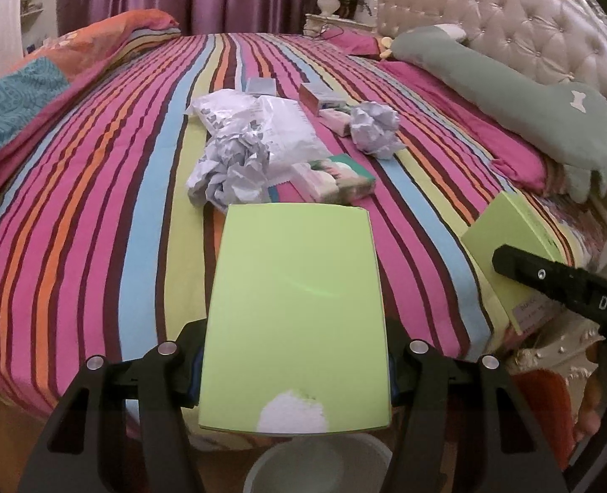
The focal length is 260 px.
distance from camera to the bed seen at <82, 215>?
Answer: 0.18 m
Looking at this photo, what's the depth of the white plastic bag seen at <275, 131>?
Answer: 0.24 m
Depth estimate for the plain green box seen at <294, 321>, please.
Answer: 0.07 m
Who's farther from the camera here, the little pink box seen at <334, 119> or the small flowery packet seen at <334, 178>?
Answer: The little pink box
